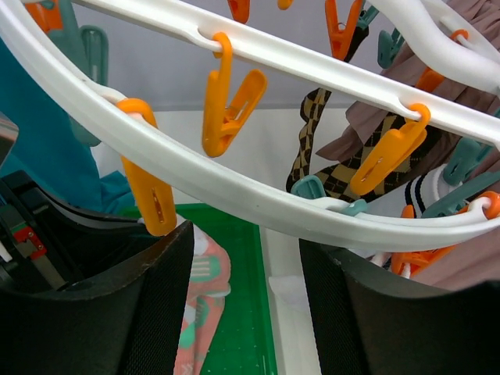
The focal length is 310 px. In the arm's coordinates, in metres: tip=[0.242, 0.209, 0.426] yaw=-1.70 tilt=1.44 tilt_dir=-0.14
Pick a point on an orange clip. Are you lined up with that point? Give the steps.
Orange clip: at (240, 108)
Going straight down, the gripper lands at: (230, 338)
Error right in the picture ~ -0.004 m
Error up in the picture ~ 0.055 m
Picture right, in the arm's axes = (cos(yaw), sin(yaw)) = (cos(-1.70), sin(-1.70)) = (-0.129, -0.992)
Picture up, in the arm's axes = (-sin(yaw), cos(yaw)) = (0.992, -0.129)
Move = error right * picture right + error up * picture up = -0.004 * (-0.129, -0.992) + 0.055 * (0.992, -0.129) = (0.055, -0.003) m
Goal = tip + move = (0.242, 0.209) + (0.055, -0.003) = (0.297, 0.206) m
Length of the move = sqrt(0.055**2 + (-0.003)**2) = 0.055 m
Lined up (within 0.02 m)? 0.055 >= 0.02, so no
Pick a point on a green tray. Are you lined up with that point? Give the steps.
Green tray: at (242, 348)
Going straight down, the gripper lands at: (230, 338)
Error right in the picture ~ 0.020 m
Error up in the picture ~ -0.015 m
Picture right, in the arm's axes = (cos(yaw), sin(yaw)) = (cos(-1.70), sin(-1.70)) = (-0.129, -0.992)
Picture up, in the arm's axes = (-sin(yaw), cos(yaw)) = (0.992, -0.129)
Move = error right * picture right + error up * picture up = 0.020 * (-0.129, -0.992) + (-0.015) * (0.992, -0.129) = (-0.017, -0.018) m
Goal = tip + move = (0.242, 0.209) + (-0.017, -0.018) = (0.225, 0.191) m
Length of the move = sqrt((-0.017)**2 + (-0.018)**2) = 0.025 m
Lined up (within 0.02 m)? 0.025 >= 0.02, so no
